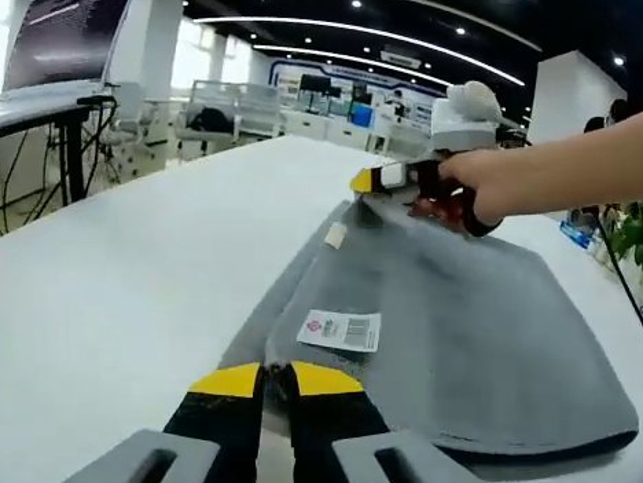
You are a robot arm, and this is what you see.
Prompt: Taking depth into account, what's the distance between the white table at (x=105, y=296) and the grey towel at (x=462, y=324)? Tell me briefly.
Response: The distance is about 0.255m.

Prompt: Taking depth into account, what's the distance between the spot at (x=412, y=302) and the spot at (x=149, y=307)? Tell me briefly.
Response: The distance is about 0.187m.

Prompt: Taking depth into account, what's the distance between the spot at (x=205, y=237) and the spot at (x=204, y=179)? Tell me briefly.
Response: The distance is about 0.179m.

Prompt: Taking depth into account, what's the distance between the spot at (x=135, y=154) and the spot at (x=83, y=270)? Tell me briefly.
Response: The distance is about 3.706m.

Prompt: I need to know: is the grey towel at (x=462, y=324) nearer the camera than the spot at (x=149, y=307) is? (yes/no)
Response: no

